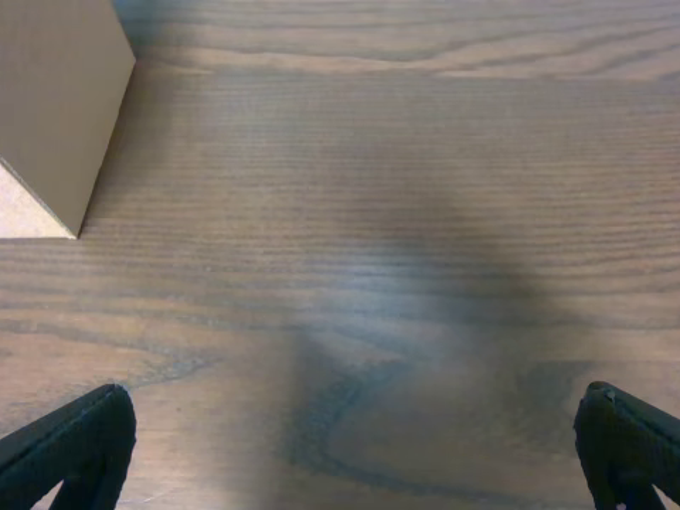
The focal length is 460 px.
What's the distance from my viewpoint to the surface at column 428, row 250, in inches? Round it. Digits only. -> 9
How far is the surface at column 456, row 135 from the surface at column 363, row 244, in inches? Round it. Digits only. -> 4
Report the depth value at the surface at column 456, row 135. Answer in inches. Round it. Digits only. -> 10
I'd like the distance from the camera to the surface at column 459, row 228. Answer in inches. Round it. Digits only. -> 9
Say the depth of the surface at column 140, row 293. Answer in inches. Round it. Digits only. -> 8
Is the surface at column 234, row 435 or the surface at column 363, row 244 the nearer one? -> surface at column 234, row 435
Checking: how far is the surface at column 459, row 228 from the surface at column 234, row 435, in inches? Round it. Digits only. -> 5
